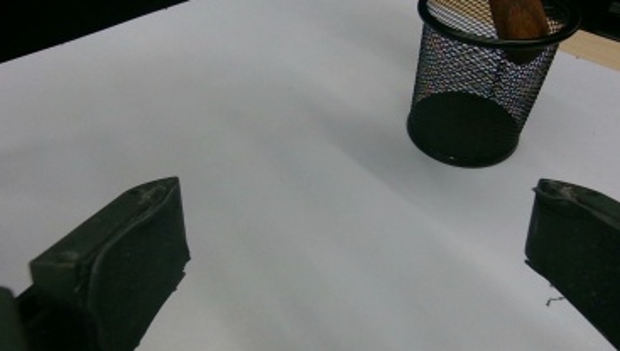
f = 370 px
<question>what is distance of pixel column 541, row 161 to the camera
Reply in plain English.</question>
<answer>Looking through the camera, pixel column 541, row 161 is about 25.4 centimeters away.</answer>
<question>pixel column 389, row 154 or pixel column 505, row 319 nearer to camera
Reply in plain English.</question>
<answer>When pixel column 389, row 154 and pixel column 505, row 319 are compared by distance to the camera, the closer is pixel column 505, row 319.</answer>
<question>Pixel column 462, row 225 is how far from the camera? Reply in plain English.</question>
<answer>Pixel column 462, row 225 appears at a camera distance of 22.5 centimeters.</answer>
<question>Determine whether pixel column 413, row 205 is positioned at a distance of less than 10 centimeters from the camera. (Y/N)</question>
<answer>N.</answer>
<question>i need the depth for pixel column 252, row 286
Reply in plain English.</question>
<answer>The photo places pixel column 252, row 286 at a depth of 21.0 centimeters.</answer>
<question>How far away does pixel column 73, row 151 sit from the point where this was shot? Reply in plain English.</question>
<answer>The estimated depth of pixel column 73, row 151 from the camera is 29.8 centimeters.</answer>
